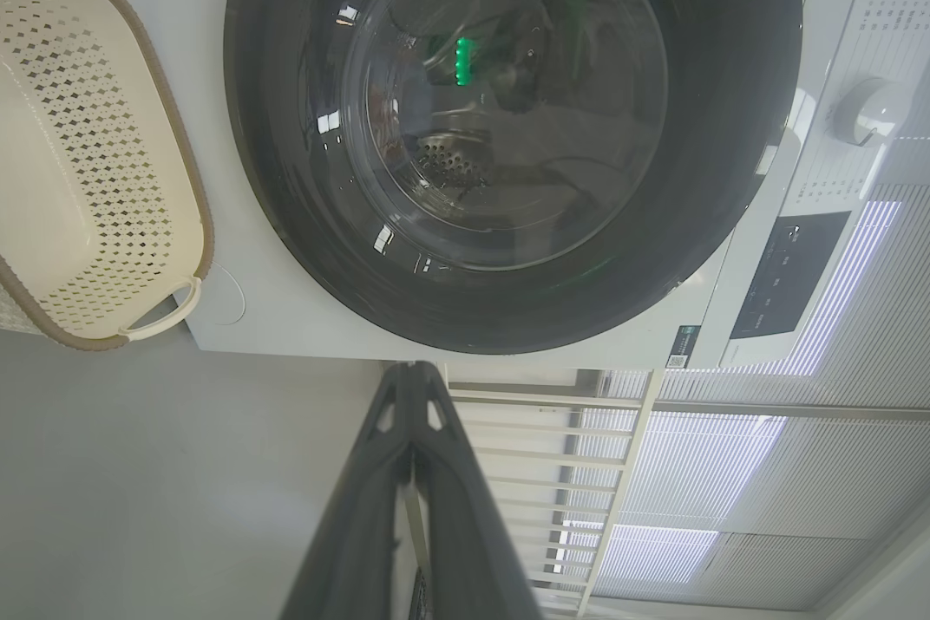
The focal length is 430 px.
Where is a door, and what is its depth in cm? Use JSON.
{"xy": [319, 238], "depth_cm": 41.8}
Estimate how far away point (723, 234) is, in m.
0.360
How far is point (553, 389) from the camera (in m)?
1.595
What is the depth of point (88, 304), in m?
0.404
